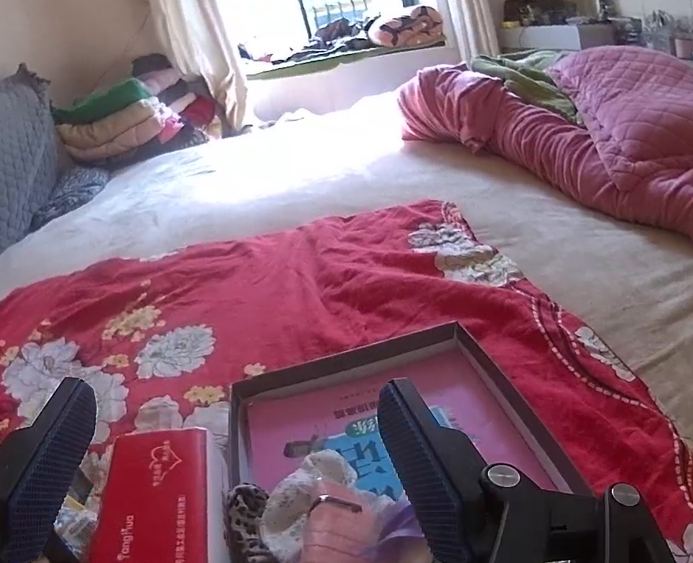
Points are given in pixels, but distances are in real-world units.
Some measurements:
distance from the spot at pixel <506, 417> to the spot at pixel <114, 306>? roughly 22.2 inches
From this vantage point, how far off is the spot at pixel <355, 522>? roughly 9.1 inches
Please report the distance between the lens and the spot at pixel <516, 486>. roughly 3.1 inches
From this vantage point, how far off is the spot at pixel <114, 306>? roughly 24.8 inches
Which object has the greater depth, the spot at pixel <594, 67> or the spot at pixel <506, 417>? the spot at pixel <594, 67>
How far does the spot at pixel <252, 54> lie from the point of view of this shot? roughly 118.8 inches
